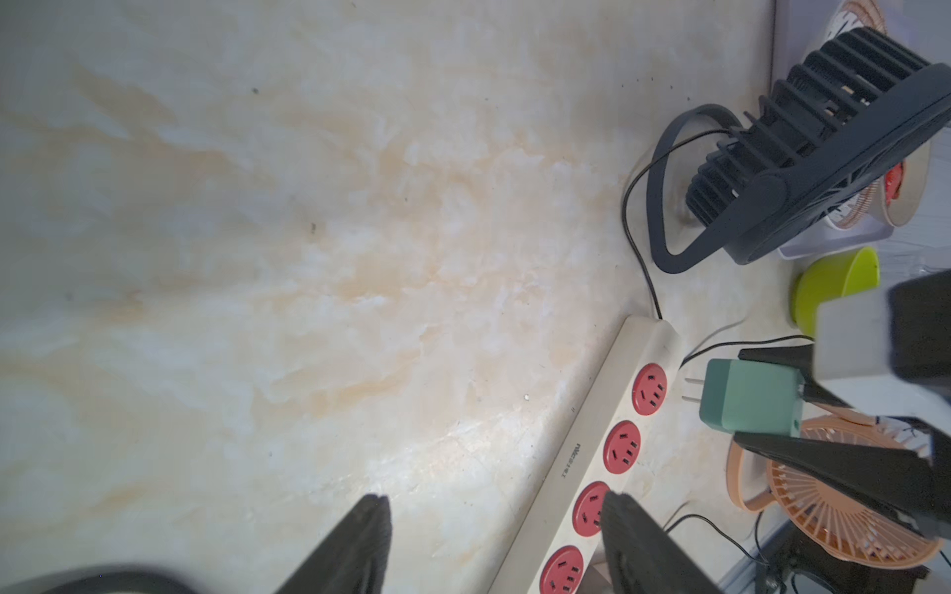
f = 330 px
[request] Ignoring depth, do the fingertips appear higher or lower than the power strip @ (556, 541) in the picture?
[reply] Higher
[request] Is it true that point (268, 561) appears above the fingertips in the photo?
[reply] No
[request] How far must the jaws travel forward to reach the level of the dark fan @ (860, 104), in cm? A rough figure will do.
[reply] 14cm
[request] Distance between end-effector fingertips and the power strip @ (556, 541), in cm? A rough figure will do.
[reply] 16cm
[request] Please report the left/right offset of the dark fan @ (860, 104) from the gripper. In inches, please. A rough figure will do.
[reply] Right 8in
